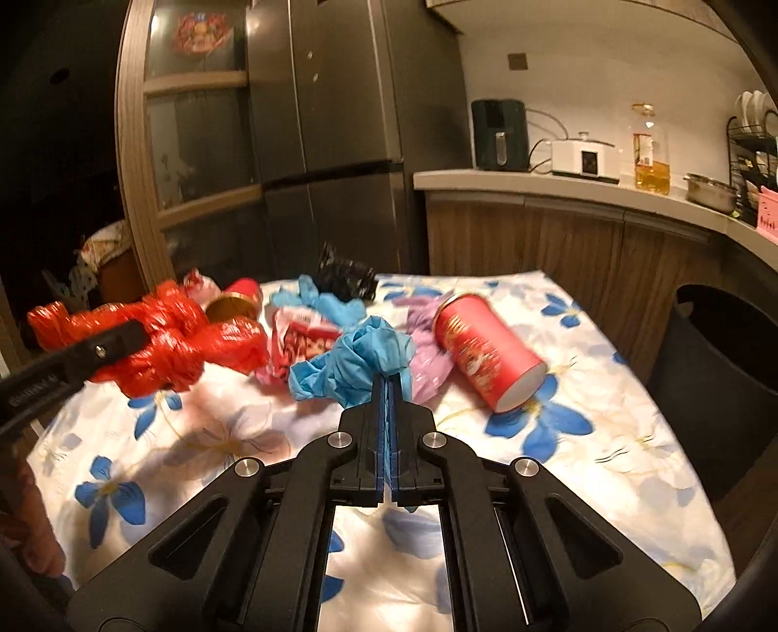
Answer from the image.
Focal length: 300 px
**Question:** How much is the width of the rigid red can at (506, 372), in centimeters?
**Answer:** ~4.6 cm

**Question:** Find the distance between the rigid red can at (506, 372) and the camera. Measure in centimeters.
**Answer:** ~18.5 cm

